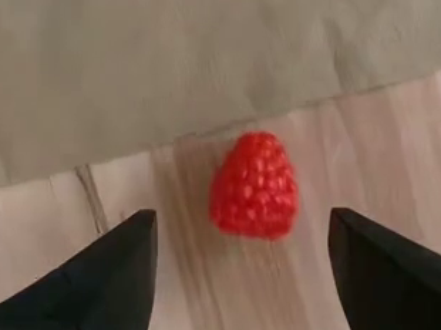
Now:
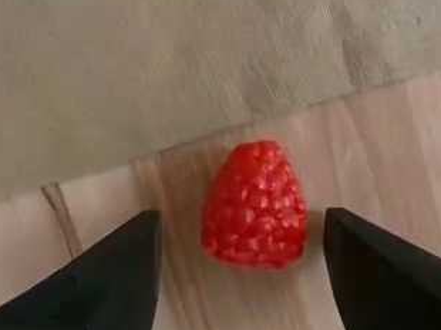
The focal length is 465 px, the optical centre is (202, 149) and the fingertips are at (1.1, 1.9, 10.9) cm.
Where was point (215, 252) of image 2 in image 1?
[219, 222]
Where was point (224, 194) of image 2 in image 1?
[228, 174]
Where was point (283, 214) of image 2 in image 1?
[277, 191]
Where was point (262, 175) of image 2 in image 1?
[260, 160]
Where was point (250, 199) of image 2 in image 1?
[249, 179]
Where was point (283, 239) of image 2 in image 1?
[276, 211]
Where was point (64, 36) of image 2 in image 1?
[99, 37]
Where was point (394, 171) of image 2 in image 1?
[378, 164]
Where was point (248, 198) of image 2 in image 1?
[247, 177]
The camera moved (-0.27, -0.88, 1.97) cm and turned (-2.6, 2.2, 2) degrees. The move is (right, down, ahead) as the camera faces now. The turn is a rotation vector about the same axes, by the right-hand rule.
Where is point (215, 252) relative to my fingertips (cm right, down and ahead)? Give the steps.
Same point in image 1: (219, 222)
Lens distortion: small
Without the rotation = (219, 222) rotated by (2.6, -2.2, -2) degrees = (203, 200)
Disparity in y = 200 - 252 = -52 px
Pixels from centre = 200 - 149 = 51 px
Depth = (focal length × move down - pixels from centre × move ahead) / disparity = (465 × (-0.88) - 51 × 1.97) / (-52) = (-409.2 - 100.47) / (-52) = -509.67 / (-52) = 9.8 cm
Right of the camera = (x - centre x) × depth / focal length = (215 - 202) × 9.8 / 465 = 0.3 cm
Down from the camera = (y - centre y) × depth / focal length = (252 - 149) × 9.8 / 465 = 2.2 cm
Offset = (right, down, depth) - fingertips = (0.3, 2.2, 9.8) - (1.1, 1.9, 10.9) = (-0.8, 0.3, -1.1) cm
Between the fingers? yes
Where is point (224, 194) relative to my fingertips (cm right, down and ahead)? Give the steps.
Same point in image 1: (228, 174)
Lens distortion: small
Without the rotation = (228, 174) rotated by (2.6, -2.2, -2) degrees = (211, 152)
Disparity in y = 152 - 194 = -42 px
Pixels from centre = 152 - 149 = 3 px
Depth = (focal length × move down - pixels from centre × move ahead) / disparity = (465 × (-0.88) - 3 × 1.97) / (-42) = (-409.2 - 5.91) / (-42) = -415.11 / (-42) = 9.9 cm
Right of the camera = (x - centre x) × depth / focal length = (224 - 202) × 9.9 / 465 = 0.5 cm
Down from the camera = (y - centre y) × depth / focal length = (194 - 149) × 9.9 / 465 = 1.0 cm
Offset = (right, down, depth) - fingertips = (0.5, 1.0, 9.9) - (1.1, 1.9, 10.9) = (-0.6, -0.9, -1.0) cm
Between the fingers? maybe
